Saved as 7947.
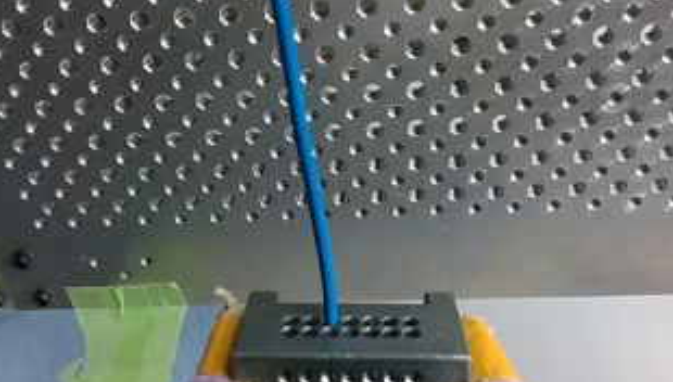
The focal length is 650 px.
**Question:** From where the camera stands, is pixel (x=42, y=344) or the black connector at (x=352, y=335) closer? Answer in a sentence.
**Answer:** In the comparison between pixel (x=42, y=344) and the black connector at (x=352, y=335), the closer to the camera is the black connector at (x=352, y=335).

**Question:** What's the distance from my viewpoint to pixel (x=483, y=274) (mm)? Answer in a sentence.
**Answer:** Looking through the camera, pixel (x=483, y=274) is about 370 millimeters away.

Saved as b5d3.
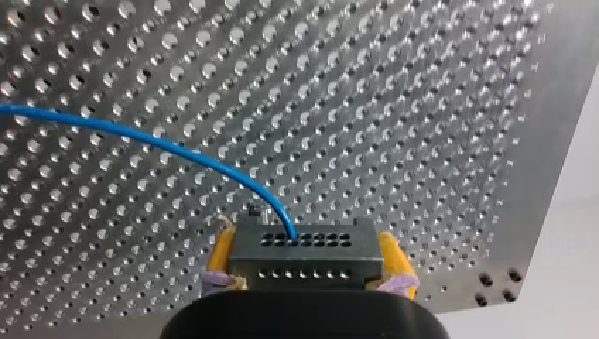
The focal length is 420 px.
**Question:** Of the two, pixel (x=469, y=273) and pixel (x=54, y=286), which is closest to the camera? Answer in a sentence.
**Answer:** Checking pixel (x=469, y=273) against pixel (x=54, y=286), the one with less depth is pixel (x=54, y=286).

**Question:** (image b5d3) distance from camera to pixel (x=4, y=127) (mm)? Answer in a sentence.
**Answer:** The range from the camera to pixel (x=4, y=127) is 271 millimeters.

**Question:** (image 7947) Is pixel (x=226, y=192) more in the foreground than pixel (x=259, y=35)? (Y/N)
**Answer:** N.

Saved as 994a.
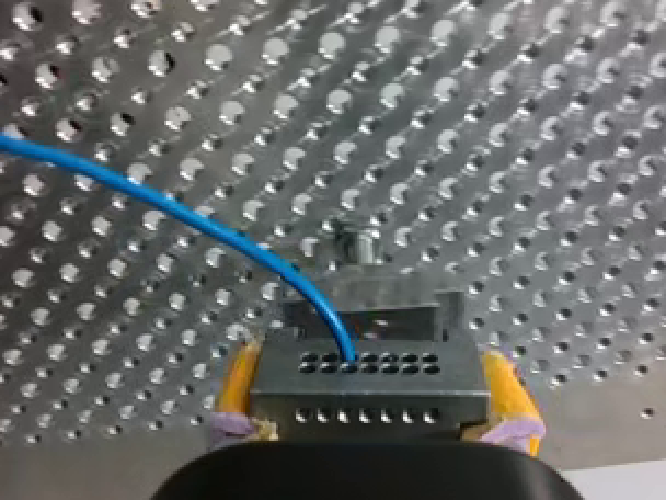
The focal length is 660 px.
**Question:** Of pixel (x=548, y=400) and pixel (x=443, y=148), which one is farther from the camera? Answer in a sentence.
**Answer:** Of the two, pixel (x=443, y=148) and pixel (x=548, y=400), the farther is pixel (x=548, y=400).

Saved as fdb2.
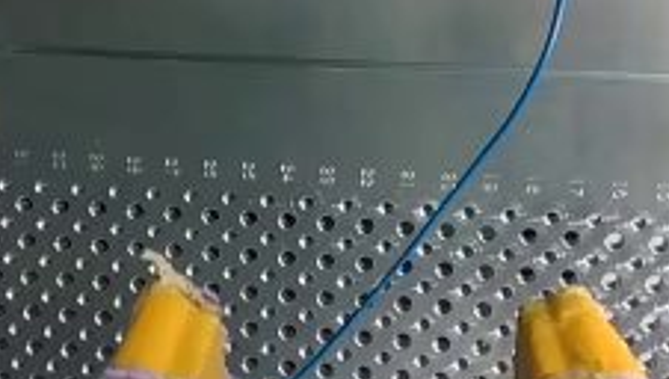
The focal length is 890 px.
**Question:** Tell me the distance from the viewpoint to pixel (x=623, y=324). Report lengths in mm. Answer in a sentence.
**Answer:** Pixel (x=623, y=324) sits 430 millimeters from the camera.

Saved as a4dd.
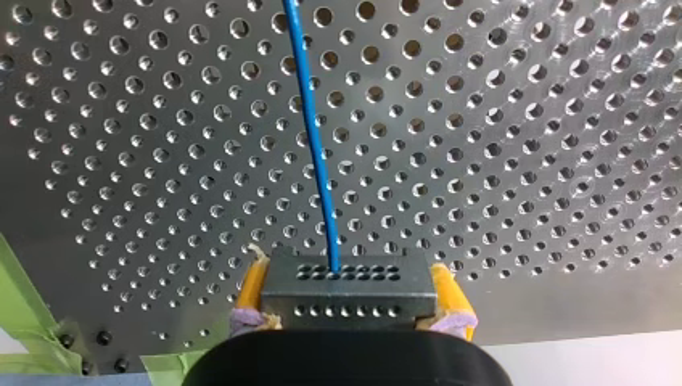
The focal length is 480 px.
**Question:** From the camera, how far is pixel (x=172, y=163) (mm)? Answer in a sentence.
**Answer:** The image puts pixel (x=172, y=163) at a depth of 270 millimeters.

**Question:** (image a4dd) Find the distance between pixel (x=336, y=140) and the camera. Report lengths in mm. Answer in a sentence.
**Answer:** Measured from the camera, pixel (x=336, y=140) is 262 millimeters away.

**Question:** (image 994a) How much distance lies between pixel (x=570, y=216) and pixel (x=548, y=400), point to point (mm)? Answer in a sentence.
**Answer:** The real-world distance between pixel (x=570, y=216) and pixel (x=548, y=400) is approximately 103 millimeters.

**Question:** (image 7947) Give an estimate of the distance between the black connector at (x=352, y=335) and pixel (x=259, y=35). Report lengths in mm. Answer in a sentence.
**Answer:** The distance separating the black connector at (x=352, y=335) and pixel (x=259, y=35) is roughly 209 millimeters.

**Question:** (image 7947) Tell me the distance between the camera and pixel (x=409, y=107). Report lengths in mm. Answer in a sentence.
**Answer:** The depth of pixel (x=409, y=107) is 311 millimeters.

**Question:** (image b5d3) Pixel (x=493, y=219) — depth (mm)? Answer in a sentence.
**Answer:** The distance from the camera to pixel (x=493, y=219) is 372 millimeters.

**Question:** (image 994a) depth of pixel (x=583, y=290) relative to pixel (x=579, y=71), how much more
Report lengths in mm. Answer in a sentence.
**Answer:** Measured from the camera, pixel (x=583, y=290) sits behind pixel (x=579, y=71) by 52 millimeters.

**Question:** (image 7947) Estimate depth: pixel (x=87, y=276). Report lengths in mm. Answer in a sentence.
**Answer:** Pixel (x=87, y=276) appears at a camera distance of 390 millimeters.

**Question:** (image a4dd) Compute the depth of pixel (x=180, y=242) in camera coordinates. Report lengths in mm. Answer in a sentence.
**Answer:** Pixel (x=180, y=242) is at a depth of 301 millimeters.

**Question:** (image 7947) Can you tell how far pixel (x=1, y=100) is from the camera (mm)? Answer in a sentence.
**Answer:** Looking through the camera, pixel (x=1, y=100) is about 324 millimeters away.

